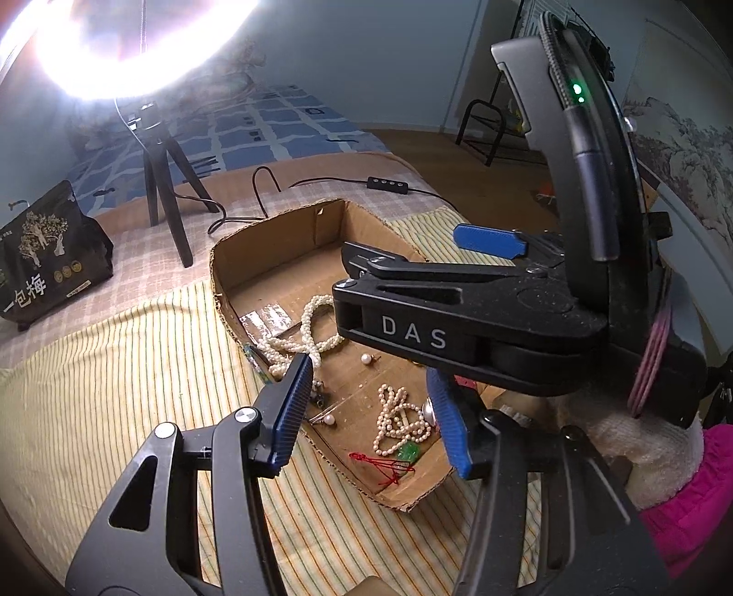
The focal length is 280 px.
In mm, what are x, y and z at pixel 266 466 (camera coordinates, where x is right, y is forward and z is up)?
(-28, 64, -49)

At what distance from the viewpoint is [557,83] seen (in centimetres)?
4.4

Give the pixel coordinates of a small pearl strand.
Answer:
(399,420)

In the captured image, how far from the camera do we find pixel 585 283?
57 millimetres

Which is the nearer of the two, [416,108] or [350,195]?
[350,195]

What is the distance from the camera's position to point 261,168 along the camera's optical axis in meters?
0.457

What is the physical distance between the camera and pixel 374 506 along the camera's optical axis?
173mm

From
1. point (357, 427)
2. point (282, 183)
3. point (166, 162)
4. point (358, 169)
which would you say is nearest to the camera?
point (357, 427)

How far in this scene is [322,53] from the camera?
1.143m

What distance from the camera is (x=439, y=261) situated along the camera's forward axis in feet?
1.156

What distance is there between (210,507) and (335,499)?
0.335 ft

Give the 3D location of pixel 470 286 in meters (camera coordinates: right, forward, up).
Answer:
(0.030, 0.079, 0.001)

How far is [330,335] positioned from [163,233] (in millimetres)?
295

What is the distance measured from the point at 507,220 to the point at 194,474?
4.467ft

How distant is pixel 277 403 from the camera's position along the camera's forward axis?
0.286ft

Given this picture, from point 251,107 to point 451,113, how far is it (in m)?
1.588

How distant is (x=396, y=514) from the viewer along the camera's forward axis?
0.169 meters

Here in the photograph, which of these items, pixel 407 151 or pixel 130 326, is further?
pixel 407 151
